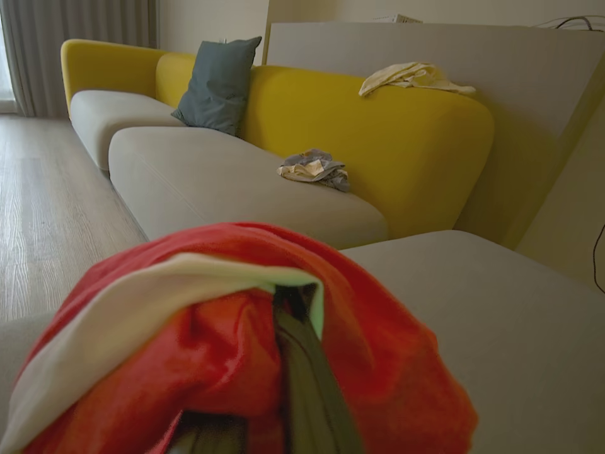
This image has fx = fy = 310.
| pixel x=268, y=36 camera range | 1.61 meters |
| pixel x=331, y=236 vs pixel x=17, y=66 farther | Pixel x=17, y=66 |
| pixel x=525, y=377 z distance from camera | 0.41 meters |
| camera range to pixel x=5, y=207 | 1.11 meters |
| pixel x=234, y=120 depth value | 1.33 meters |
| pixel x=5, y=207 ↔ pixel x=268, y=36 distance | 1.46 meters |
